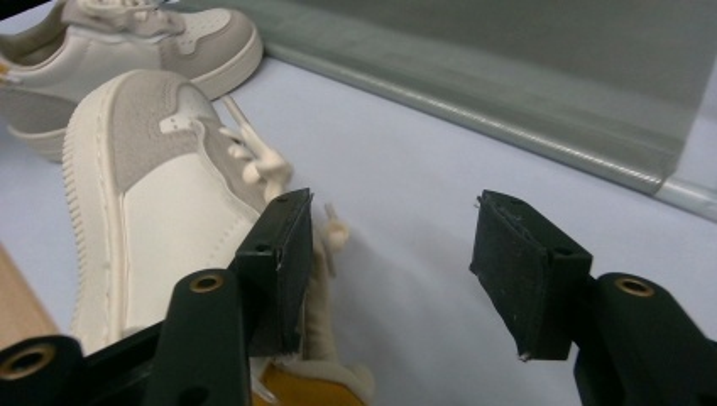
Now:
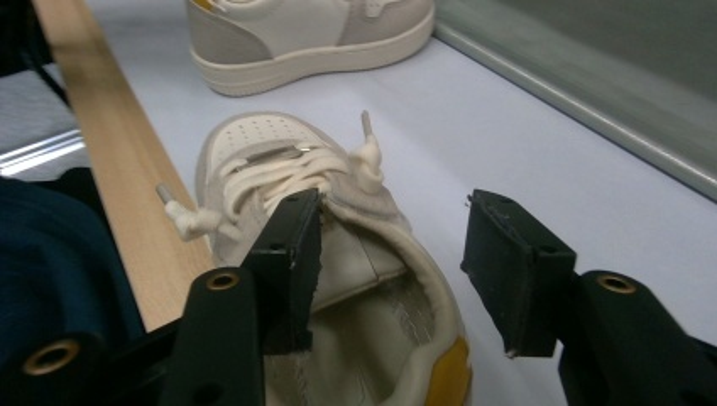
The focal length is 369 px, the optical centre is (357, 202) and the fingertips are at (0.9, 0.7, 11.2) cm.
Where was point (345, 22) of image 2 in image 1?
[160, 65]
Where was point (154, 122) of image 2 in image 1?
out of view
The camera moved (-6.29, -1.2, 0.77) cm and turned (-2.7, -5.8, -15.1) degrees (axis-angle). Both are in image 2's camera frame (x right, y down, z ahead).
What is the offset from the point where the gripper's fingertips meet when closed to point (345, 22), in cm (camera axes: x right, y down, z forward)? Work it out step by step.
In image 1: (160, 65)
Lens distortion: small
Corrected for the turn = (160, 65) rotated by (2.7, 5.8, 15.1) degrees = (245, 10)
Disparity in x = 245 - 345 = -100 px
Pixels from centre = 245 - 357 = -112 px
Depth = (focal length * move right - pixels from centre * move ahead) / disparity = (369 * (-6.29) - (-112) * 0.77) / (-100) = (-2321.01 - (-86.24)) / (-100) = -2234.77 / (-100) = 22.3 cm
Right of the camera = (x - centre x) * depth / focal length = (345 - 357) * 22.3 / 369 = -0.7 cm
Down from the camera = (y - centre y) * depth / focal length = (22 - 202) * 22.3 / 369 = -10.9 cm
Offset = (right, down, depth) - fingertips = (-0.7, -10.9, 22.3) - (0.9, 0.7, 11.2) = (-1.6, -11.6, 11.1) cm
Would closing now pinch that exact spot? no
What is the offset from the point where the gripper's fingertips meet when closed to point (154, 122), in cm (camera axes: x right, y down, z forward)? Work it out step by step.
In image 1: out of view, so can't triangulate
Estimated depth ≈ 21.9 cm
Right of the camera ≈ -12.2 cm
Down from the camera ≈ -4.8 cm
Offset = (right, down, depth) - fingertips = (-12.2, -4.8, 21.9) - (0.9, 0.7, 11.2) = (-13.1, -5.5, 10.7) cm
Would closing now pinch that exact spot? no
